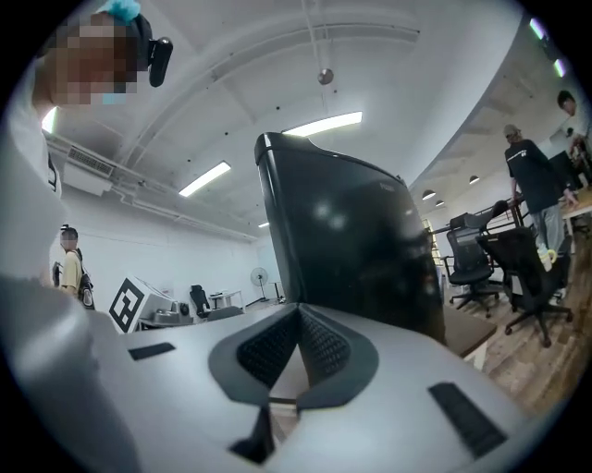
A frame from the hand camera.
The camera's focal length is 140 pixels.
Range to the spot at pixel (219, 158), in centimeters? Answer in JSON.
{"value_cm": 277.9}

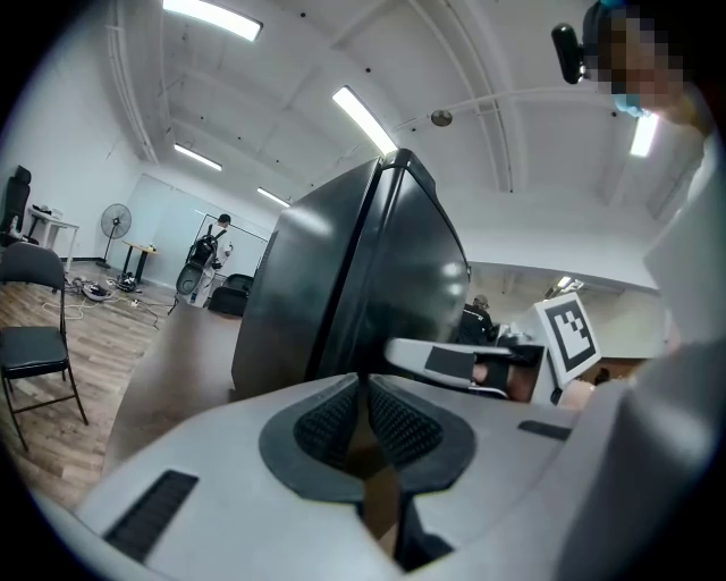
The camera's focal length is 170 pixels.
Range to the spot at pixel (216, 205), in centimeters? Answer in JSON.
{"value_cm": 333.3}

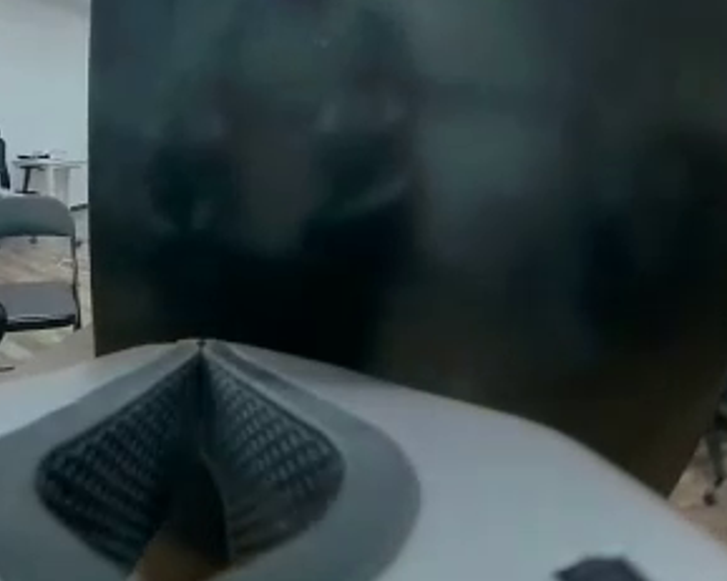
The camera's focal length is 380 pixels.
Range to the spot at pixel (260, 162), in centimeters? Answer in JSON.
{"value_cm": 17.1}

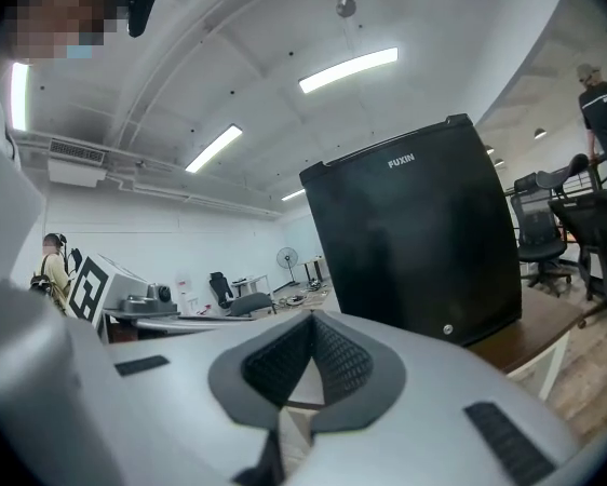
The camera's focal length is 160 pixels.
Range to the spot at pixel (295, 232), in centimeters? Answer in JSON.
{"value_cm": 577.4}

